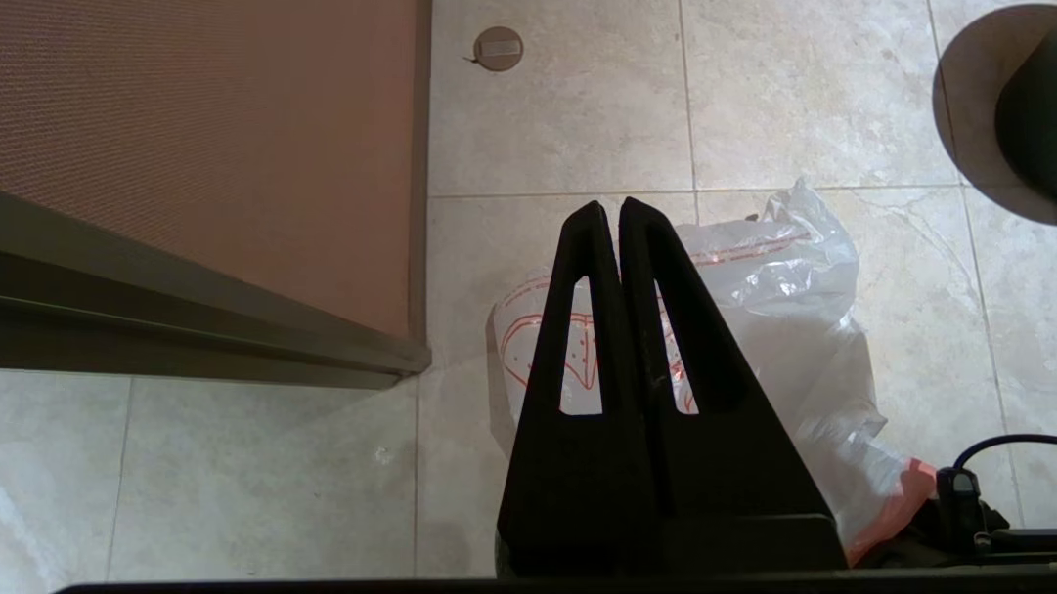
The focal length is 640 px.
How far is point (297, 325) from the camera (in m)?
0.324
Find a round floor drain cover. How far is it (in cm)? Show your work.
Pixel: (498, 45)
Endpoints: (474, 48), (522, 48)
Apparent size = 522 − 474 = 48 px
True size ≈ 5.6 cm
Distance = focal length × true size ÷ apparent size = 640 × 5.6 ÷ 48 = 74.7 cm
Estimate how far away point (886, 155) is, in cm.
71.6
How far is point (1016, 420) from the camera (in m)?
0.645
